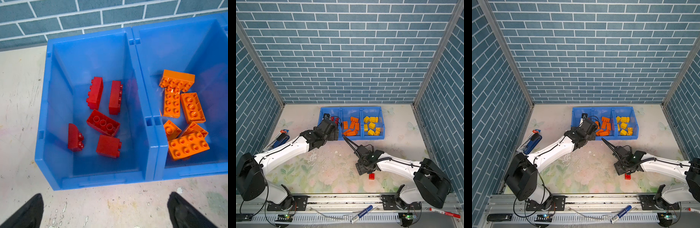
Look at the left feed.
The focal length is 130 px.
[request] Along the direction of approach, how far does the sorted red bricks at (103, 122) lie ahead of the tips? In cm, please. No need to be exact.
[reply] approx. 17 cm
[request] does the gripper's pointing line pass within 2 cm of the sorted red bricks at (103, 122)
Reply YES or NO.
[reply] NO
